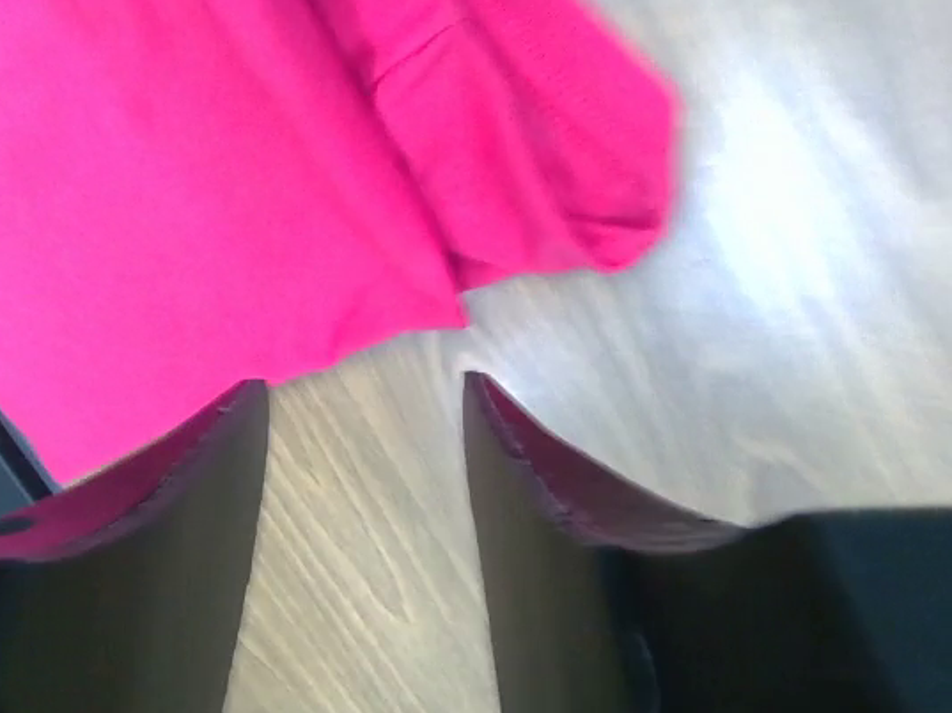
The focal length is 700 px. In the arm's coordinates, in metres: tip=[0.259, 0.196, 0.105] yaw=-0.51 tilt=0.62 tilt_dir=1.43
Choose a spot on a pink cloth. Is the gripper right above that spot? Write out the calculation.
Pink cloth: at (174, 133)
Spot straight below the gripper: (426, 301)
Error right in the picture ≈ -0.070 m
Error up in the picture ≈ 0.050 m
Picture right, in the arm's axes = (cos(yaw), sin(yaw)) = (cos(-0.51), sin(-0.51)) = (0.873, -0.488)
Picture up, in the arm's axes = (-sin(yaw), cos(yaw)) = (0.488, 0.873)
Move = error right × picture right + error up × picture up = -0.070 × (0.873, -0.488) + 0.050 × (0.488, 0.873) = (-0.037, 0.078) m
Target = tip + move = (0.259, 0.196) + (-0.037, 0.078) = (0.222, 0.274) m
Distance to move = √((-0.037)² + 0.078²) = 0.086 m
Lined up (within 0.02 m)? 0.086 ≥ 0.02, so no
